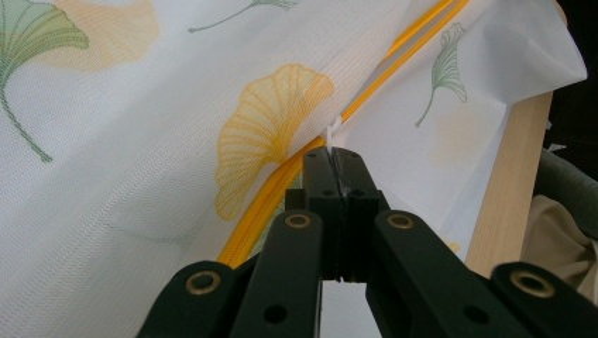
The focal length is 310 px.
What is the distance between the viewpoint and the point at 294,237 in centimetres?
6.9

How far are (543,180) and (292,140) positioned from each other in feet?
1.12

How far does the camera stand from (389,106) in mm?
173

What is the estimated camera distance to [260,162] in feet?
0.38

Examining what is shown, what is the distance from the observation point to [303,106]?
0.400ft

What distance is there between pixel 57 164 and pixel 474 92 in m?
0.24

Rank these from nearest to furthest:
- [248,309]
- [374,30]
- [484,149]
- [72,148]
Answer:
[248,309] → [72,148] → [374,30] → [484,149]

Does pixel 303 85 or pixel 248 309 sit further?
pixel 303 85

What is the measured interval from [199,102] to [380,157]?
0.331ft

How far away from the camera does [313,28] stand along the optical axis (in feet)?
0.43

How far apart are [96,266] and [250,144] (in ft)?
0.19

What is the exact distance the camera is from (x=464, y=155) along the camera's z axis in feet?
0.66

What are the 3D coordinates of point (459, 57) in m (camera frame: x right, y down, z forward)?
(0.109, -0.077, 0.208)

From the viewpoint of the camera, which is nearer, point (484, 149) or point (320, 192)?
point (320, 192)

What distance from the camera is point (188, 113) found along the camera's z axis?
100mm

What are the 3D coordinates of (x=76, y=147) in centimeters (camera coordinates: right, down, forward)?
(-7.8, -0.8, 10.6)

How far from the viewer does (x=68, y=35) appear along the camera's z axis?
116 mm

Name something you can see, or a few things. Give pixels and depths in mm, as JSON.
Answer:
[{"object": "zipper", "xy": [381, 80], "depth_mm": 165}]
